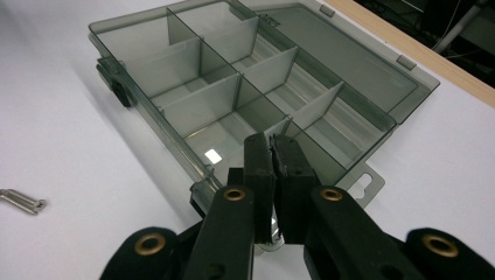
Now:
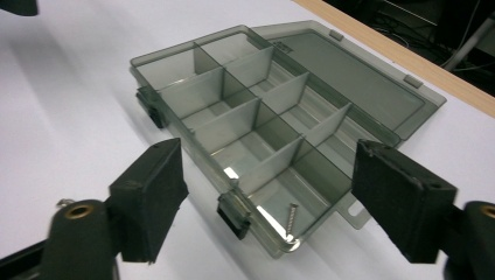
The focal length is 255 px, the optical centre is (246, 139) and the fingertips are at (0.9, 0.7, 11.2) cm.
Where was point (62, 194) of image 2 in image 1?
[5, 183]
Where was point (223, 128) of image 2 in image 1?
[199, 108]
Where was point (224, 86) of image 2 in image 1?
[202, 60]
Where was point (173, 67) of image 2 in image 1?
[142, 36]
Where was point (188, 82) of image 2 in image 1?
[159, 53]
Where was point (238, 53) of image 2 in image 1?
[220, 24]
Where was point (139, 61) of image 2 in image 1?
[100, 27]
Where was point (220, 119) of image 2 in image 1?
[194, 96]
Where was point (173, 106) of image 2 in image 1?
[139, 81]
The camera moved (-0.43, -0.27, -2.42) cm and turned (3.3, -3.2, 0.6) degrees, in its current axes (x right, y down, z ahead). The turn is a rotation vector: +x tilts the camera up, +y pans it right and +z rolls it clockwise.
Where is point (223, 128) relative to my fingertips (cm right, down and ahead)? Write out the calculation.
Match in image 1: (199, 108)
Lens distortion: small
With the camera's turn undone = (199, 108) rotated by (-3.3, 3.2, -0.6) degrees = (214, 123)
Shift in x = 214 - 223 = -9 px, too small to triangulate
Depth by eye ≈ 20.1 cm
Right of the camera = (x - centre x) × depth / focal length = (223 - 246) × 20.1 / 255 = -1.8 cm
Down from the camera = (y - centre y) × depth / focal length = (128 - 139) × 20.1 / 255 = -0.9 cm
Offset = (right, down, depth) - fingertips = (-1.8, -0.9, 20.1) - (0.9, 0.7, 11.2) = (-2.7, -1.6, 8.9) cm
Between the fingers? no
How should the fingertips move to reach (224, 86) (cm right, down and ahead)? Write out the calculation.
Match in image 1: (202, 60)
Lens distortion: small
With the camera's turn undone = (202, 60) rotated by (-3.3, 3.2, -0.6) degrees = (216, 77)
Shift in y = 77 - 86 = -9 px, too small to triangulate
Depth by eye ≈ 24.0 cm
Right of the camera = (x - centre x) × depth / focal length = (224 - 246) × 24.0 / 255 = -2.1 cm
Down from the camera = (y - centre y) × depth / focal length = (86 - 139) × 24.0 / 255 = -5.0 cm
Offset = (right, down, depth) - fingertips = (-2.1, -5.0, 24.0) - (0.9, 0.7, 11.2) = (-3.0, -5.7, 12.8) cm
Between the fingers? no
